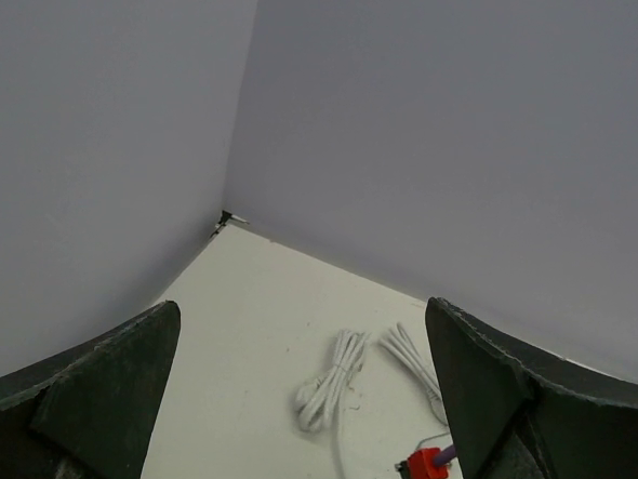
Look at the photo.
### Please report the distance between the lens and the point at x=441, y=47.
About 575 millimeters.

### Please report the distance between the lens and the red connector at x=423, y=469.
About 260 millimeters.

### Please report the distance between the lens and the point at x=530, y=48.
About 544 millimeters.

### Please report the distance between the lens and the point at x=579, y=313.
About 721 millimeters.

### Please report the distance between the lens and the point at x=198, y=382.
About 524 millimeters.

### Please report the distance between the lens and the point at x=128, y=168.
About 481 millimeters.

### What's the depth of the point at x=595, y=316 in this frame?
About 715 millimeters.

